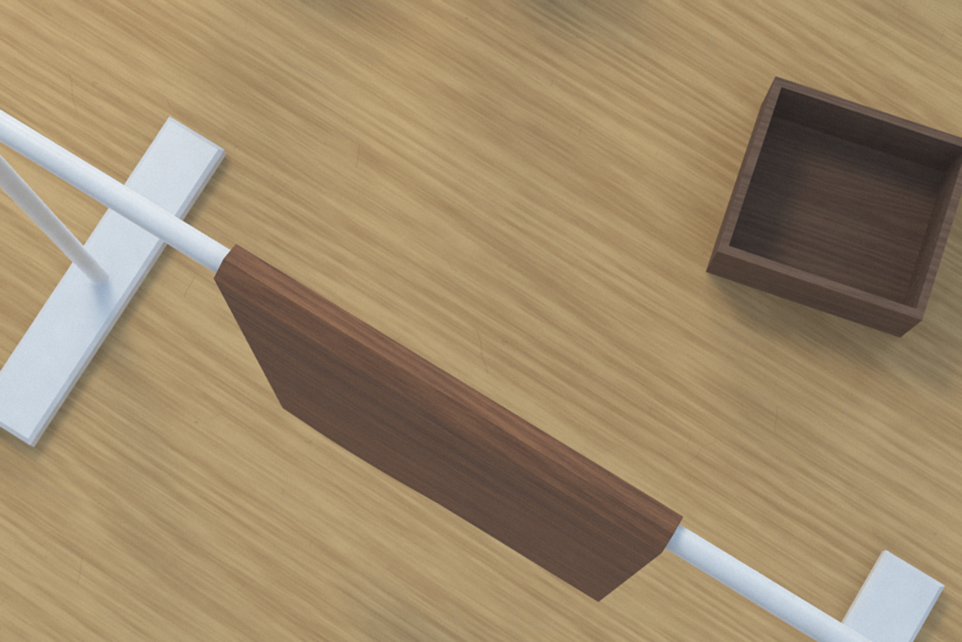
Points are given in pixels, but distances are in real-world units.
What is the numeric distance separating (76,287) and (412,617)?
21.2 centimetres

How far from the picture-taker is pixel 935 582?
0.89 m

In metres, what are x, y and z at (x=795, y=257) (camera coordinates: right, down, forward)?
(0.144, -0.029, 0.925)

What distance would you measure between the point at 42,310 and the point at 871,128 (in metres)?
0.38

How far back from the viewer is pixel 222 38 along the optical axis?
94.6cm

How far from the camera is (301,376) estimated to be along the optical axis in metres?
0.68

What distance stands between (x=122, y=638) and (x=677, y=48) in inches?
14.61

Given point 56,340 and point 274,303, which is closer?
point 274,303

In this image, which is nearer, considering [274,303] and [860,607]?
[274,303]

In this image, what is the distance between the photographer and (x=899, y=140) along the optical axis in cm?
91.0

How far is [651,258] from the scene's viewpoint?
36.54 inches

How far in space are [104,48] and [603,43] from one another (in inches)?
9.19

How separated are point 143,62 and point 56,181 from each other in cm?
6.9

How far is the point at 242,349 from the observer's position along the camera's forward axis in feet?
3.02

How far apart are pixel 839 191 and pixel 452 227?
7.06 inches

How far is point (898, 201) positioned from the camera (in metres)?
0.93

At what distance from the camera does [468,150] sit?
3.073 feet

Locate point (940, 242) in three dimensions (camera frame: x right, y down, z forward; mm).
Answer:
(201, -34, 883)

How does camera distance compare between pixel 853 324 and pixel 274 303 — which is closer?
pixel 274 303

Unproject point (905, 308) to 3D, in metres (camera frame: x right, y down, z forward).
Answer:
(0.185, -0.005, 0.878)

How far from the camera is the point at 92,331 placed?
35.79 inches
